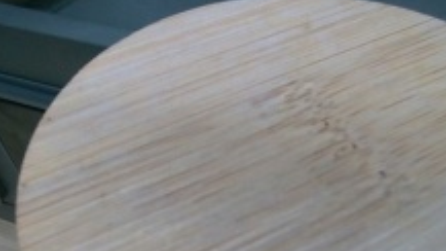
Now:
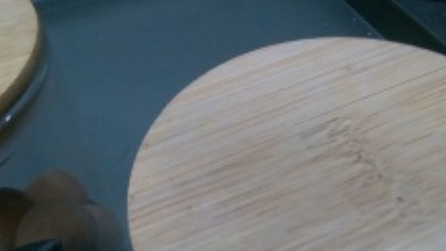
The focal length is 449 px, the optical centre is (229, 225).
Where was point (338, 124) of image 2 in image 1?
moved
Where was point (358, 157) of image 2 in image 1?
moved
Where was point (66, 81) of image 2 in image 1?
out of view
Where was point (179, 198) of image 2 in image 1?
moved
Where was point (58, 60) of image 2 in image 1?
out of view
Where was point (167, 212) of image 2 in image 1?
moved
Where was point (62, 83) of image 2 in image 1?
out of view
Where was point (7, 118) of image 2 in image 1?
out of view
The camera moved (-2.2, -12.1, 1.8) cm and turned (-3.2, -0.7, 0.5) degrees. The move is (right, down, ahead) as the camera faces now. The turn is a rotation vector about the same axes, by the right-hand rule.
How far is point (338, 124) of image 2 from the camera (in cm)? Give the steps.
In image 1: it moved, so can't triangulate
Depth by eye ≈ 7.3 cm
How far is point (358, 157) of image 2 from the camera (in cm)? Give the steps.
In image 1: it moved, so can't triangulate
Depth by eye ≈ 6.9 cm
